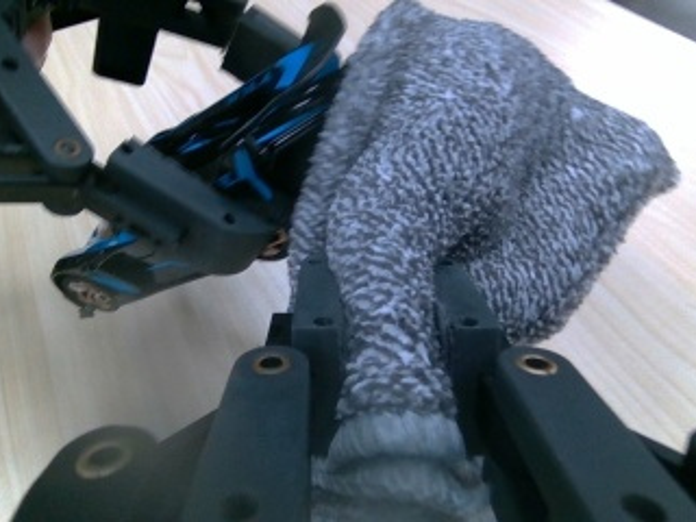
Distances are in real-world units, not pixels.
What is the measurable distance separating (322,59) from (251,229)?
0.183ft

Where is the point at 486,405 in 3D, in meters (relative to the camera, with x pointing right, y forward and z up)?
(0.021, 0.073, -0.022)

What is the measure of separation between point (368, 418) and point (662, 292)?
23.1cm

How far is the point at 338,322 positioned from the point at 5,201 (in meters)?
0.078

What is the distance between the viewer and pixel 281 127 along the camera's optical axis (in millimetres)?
125

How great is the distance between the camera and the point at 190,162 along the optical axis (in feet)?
0.466

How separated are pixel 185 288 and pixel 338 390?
0.198 m

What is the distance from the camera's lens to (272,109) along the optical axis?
128 mm

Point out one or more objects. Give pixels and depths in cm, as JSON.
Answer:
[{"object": "cloth", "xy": [468, 164], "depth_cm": 8.6}]

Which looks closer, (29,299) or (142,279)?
(142,279)

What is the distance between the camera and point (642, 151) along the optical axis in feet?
0.318

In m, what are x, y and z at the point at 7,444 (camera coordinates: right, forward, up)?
(-0.152, 0.205, -0.082)

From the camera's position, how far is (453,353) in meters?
0.075

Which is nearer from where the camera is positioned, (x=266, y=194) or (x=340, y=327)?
(x=340, y=327)

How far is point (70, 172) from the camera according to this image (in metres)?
0.098

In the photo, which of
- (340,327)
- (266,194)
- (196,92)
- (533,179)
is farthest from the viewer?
(196,92)

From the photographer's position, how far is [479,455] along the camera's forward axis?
0.074m

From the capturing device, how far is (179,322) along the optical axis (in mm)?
239
